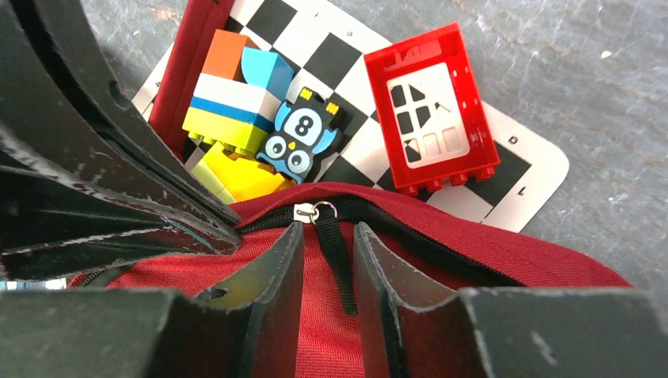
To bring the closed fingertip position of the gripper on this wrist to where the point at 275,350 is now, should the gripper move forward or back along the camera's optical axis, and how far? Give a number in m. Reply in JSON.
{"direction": "back", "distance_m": 0.077}

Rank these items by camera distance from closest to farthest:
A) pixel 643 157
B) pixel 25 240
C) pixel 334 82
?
pixel 25 240, pixel 643 157, pixel 334 82

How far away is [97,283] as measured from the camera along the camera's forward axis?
0.616ft

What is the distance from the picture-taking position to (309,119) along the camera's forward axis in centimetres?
25.7

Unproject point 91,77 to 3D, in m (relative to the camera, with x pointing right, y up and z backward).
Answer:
(-0.067, 0.031, -0.094)

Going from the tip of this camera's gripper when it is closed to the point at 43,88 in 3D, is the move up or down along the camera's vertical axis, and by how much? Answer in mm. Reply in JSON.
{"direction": "up", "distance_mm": 40}

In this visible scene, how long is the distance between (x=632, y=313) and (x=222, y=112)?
0.269 m

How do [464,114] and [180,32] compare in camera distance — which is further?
[180,32]

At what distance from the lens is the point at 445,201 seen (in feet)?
0.788

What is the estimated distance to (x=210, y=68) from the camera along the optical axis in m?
0.273

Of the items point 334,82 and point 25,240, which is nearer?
point 25,240

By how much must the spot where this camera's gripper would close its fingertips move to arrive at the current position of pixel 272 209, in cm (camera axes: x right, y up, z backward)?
(-2.7, 0.8, -1.4)

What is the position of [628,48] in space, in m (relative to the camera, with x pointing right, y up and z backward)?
(0.190, 0.091, -0.217)

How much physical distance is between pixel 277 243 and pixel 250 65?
19.2cm

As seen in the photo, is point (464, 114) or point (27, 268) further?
point (464, 114)

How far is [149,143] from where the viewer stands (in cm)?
11.5

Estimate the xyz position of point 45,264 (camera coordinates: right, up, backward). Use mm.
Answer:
(-105, -27, -123)

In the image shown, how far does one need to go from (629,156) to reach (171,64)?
33.1 cm

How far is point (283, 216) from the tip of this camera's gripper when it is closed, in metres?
0.024

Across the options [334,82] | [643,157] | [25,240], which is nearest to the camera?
[25,240]

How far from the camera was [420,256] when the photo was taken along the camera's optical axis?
0.548 feet

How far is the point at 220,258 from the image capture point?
0.172 m

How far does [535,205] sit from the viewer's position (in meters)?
0.223

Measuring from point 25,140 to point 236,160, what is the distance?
189 mm

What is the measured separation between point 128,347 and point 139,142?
96mm

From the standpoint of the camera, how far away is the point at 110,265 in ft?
0.442

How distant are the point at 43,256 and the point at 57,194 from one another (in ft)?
0.110
